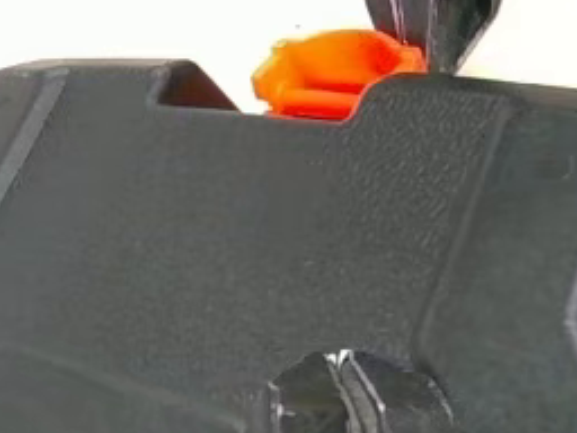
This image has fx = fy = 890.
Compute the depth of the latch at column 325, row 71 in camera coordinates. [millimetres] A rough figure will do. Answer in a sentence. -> From the lens, the latch at column 325, row 71 is about 141 mm away.
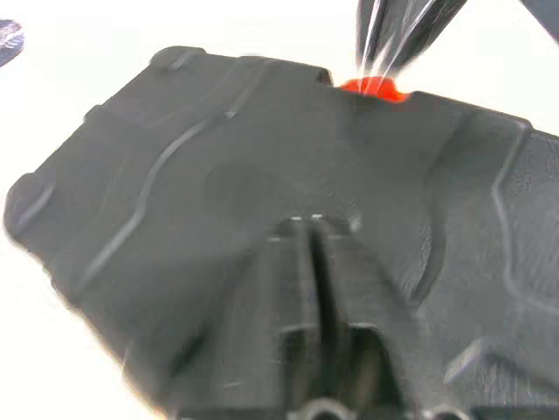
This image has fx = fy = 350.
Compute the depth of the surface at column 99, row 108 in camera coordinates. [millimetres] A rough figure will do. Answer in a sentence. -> From the lens, the surface at column 99, row 108 is about 186 mm away.
